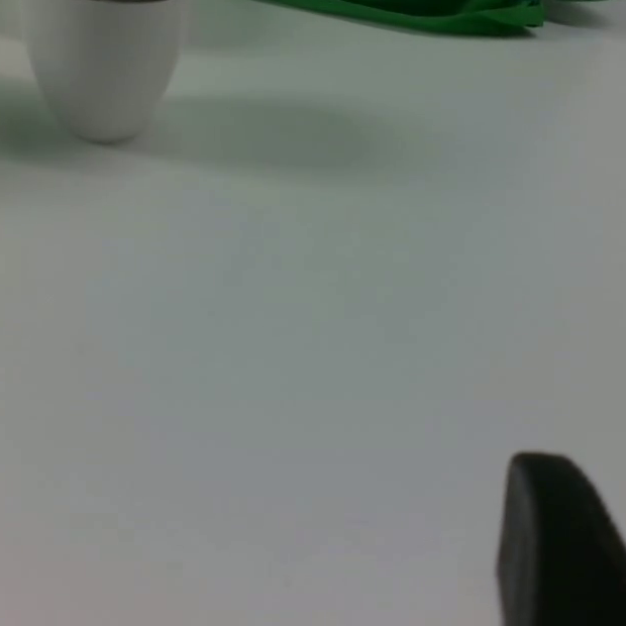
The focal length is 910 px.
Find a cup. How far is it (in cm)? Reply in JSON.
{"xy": [106, 67], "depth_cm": 39.0}
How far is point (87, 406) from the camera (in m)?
0.297
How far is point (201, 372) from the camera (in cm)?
31.9
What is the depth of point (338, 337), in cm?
34.6
